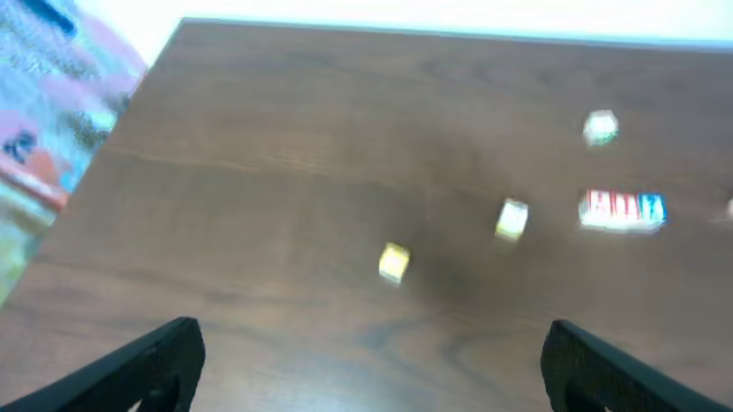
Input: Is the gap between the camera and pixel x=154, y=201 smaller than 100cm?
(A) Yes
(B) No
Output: A
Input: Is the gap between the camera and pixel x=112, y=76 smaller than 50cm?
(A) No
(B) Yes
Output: A
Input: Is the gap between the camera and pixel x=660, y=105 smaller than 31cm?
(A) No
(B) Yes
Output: A
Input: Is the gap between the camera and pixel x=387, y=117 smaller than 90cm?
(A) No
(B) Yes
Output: B
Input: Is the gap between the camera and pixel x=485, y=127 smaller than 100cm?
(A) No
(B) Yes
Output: B
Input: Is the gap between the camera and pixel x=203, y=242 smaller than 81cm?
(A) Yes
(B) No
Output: A
